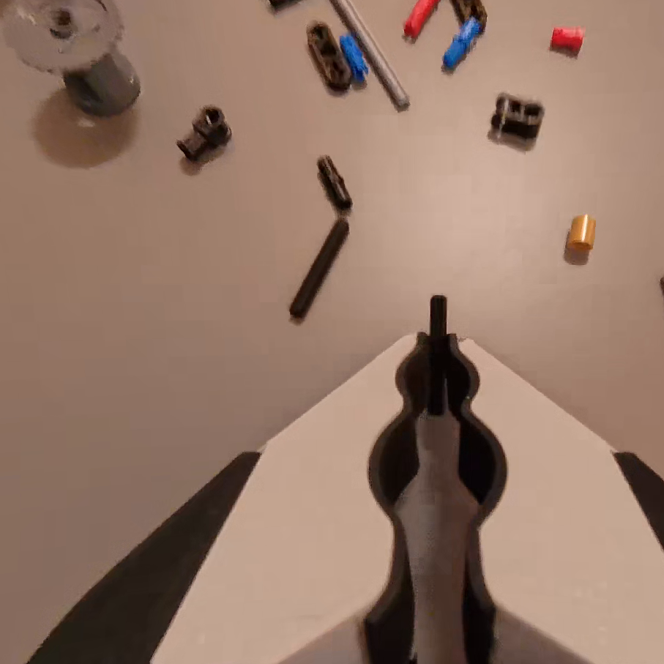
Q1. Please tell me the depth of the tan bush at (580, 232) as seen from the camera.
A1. 16 centimeters.

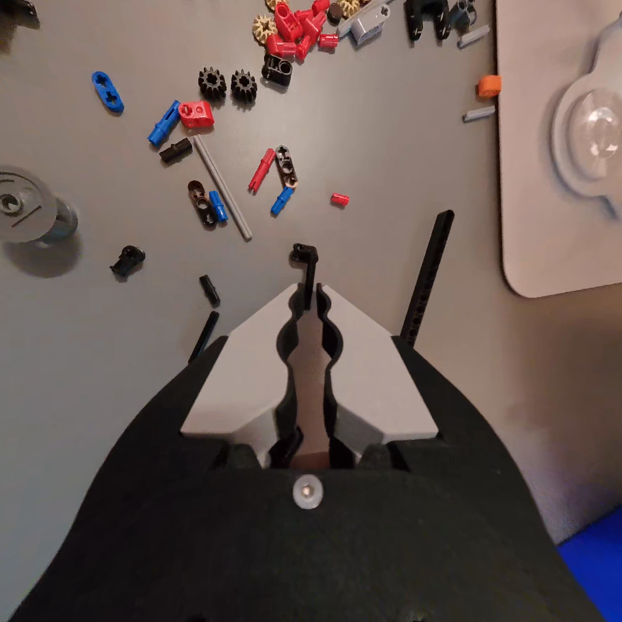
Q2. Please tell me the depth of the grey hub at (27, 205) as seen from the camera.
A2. 10 centimeters.

